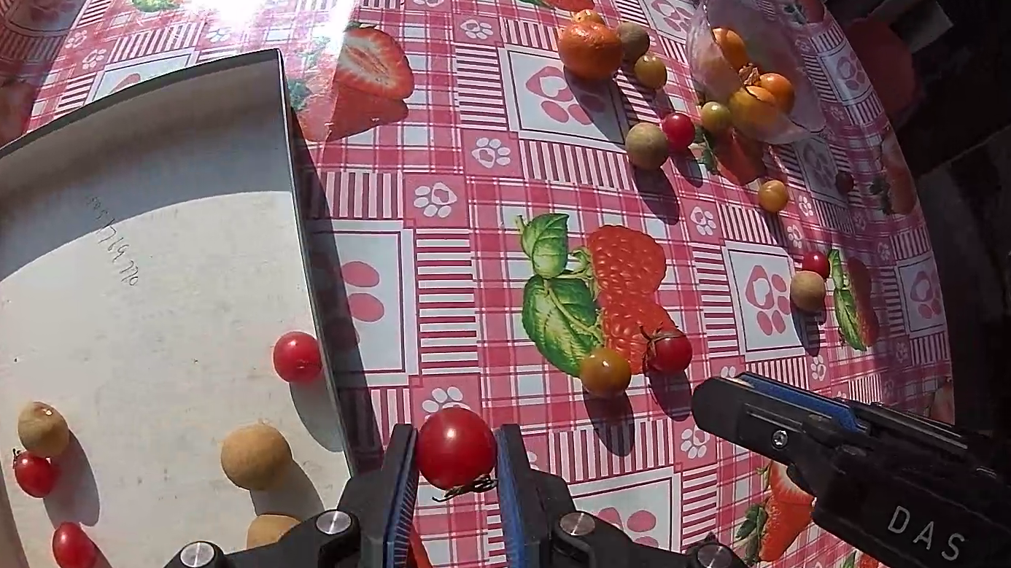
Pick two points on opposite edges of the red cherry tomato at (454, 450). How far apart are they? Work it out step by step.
True size ≈ 2.1 cm
Endpoints: (436, 413), (470, 482)
Size in pixels = √((470 − 436)² + (482 − 413)²) = 77 px
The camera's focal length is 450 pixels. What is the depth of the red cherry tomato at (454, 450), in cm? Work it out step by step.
Depth = focal length × true size ÷ size in pixels = 450 × 2.1 ÷ 77 = 12.3 cm
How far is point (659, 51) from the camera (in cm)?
26.0
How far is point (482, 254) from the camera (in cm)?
20.1
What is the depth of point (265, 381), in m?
0.170
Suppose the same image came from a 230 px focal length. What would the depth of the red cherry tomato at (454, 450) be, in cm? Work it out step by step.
Depth = focal length × true size ÷ size in pixels = 230 × 2.1 ÷ 77 = 6.3 cm
